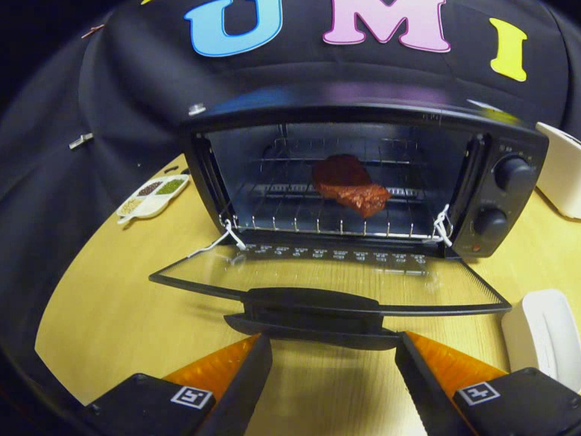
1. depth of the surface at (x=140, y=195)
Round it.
Close to 50 centimetres.
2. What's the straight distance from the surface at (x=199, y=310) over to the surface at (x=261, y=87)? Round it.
Roughly 65 centimetres.
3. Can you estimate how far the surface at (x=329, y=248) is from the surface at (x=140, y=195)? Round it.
My estimate is 47 centimetres.
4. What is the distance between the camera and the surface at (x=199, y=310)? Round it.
Roughly 25 centimetres from the viewpoint.
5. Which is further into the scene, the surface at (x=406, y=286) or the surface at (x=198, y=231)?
The surface at (x=198, y=231) is the farther one.
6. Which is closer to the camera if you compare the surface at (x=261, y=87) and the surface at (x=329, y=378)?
The surface at (x=329, y=378) sits closer.
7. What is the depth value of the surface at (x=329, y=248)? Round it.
The camera is 28 centimetres from the surface at (x=329, y=248).
